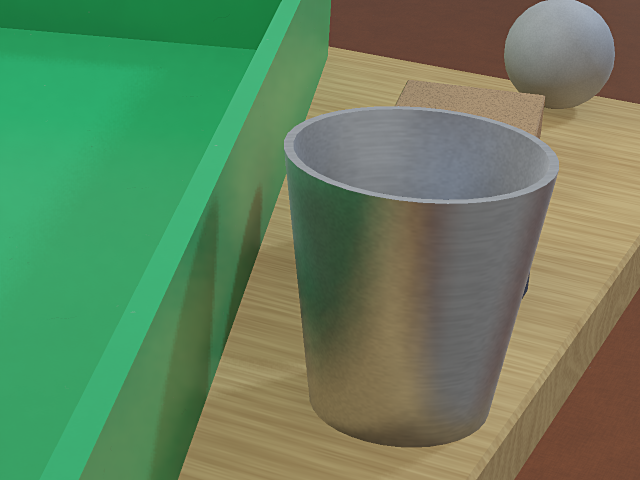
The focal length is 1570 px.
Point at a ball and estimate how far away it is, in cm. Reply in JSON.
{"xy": [559, 53], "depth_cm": 78.7}
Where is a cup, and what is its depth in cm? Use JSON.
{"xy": [411, 264], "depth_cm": 46.4}
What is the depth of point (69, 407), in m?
0.505
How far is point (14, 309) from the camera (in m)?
0.566
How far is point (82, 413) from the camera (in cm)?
36.0
